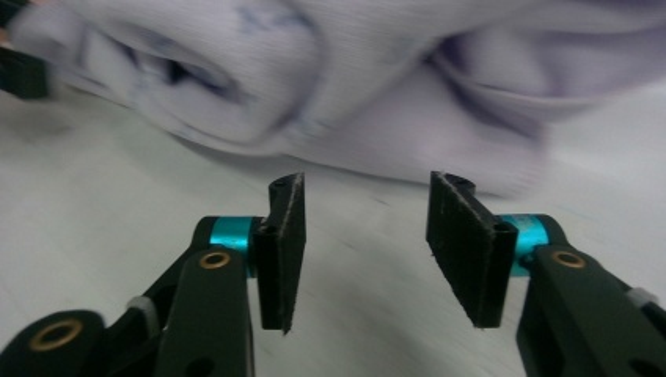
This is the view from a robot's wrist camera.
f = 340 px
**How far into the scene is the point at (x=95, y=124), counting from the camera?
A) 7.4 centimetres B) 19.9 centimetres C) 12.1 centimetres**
B)

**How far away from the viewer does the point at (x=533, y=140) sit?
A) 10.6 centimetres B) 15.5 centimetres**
B)

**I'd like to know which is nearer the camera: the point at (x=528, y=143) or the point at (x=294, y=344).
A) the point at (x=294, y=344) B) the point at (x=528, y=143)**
A)

